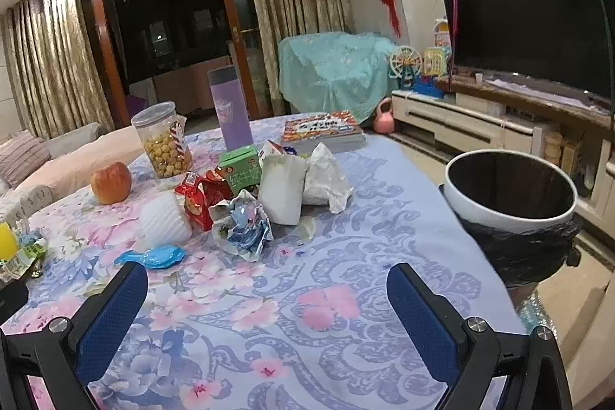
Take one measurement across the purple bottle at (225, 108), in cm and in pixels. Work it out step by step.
Actual size ≈ 6.3 cm
Endpoints: (215, 111), (245, 104)
Apparent size = √((245 − 215)² + (111 − 104)²) = 31 px
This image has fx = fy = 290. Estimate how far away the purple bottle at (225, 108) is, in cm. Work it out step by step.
Depth = focal length × actual size / apparent size = 290 × 6.3 / 31 = 58.9 cm
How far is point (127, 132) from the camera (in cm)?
205.8
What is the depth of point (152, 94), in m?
3.679
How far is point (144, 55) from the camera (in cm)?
331.0
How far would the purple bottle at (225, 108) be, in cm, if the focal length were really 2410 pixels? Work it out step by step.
Depth = focal length × actual size / apparent size = 2410 × 6.3 / 31 = 489.8 cm
